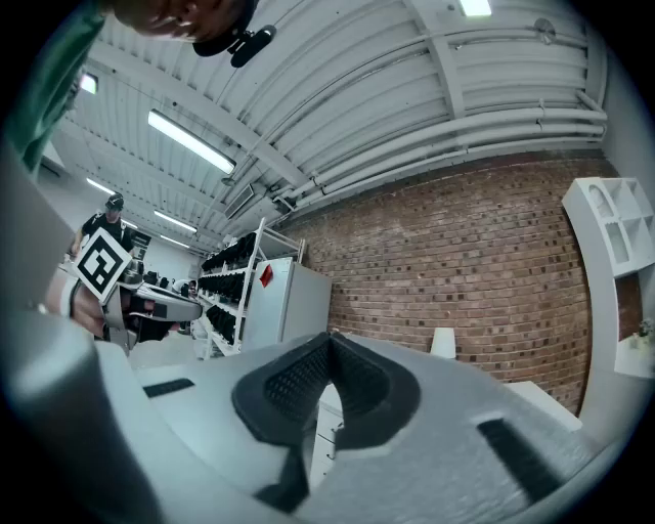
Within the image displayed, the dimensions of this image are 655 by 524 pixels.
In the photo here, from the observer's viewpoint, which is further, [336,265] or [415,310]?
[336,265]

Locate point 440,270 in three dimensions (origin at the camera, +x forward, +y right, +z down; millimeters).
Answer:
(985, 806, 96)

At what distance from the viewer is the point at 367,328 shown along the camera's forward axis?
3.882 ft

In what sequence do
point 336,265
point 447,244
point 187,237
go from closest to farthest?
point 447,244, point 336,265, point 187,237

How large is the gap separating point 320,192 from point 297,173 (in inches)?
19.60

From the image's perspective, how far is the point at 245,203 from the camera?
2240mm

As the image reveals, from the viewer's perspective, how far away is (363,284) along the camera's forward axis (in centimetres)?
134.2

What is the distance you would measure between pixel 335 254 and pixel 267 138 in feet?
5.223

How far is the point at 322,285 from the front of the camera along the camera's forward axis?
136.1 centimetres

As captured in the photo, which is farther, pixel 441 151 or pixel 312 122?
pixel 312 122

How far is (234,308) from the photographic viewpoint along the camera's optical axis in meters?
1.368

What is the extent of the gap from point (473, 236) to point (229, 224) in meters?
4.519

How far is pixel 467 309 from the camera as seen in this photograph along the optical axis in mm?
793

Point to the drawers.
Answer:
(323, 431)

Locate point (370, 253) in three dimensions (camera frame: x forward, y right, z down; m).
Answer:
(1.397, 0.378, -0.040)

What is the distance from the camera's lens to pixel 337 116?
1211 mm

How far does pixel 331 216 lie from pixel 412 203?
98.3 cm

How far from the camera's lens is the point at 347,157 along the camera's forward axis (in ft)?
5.452
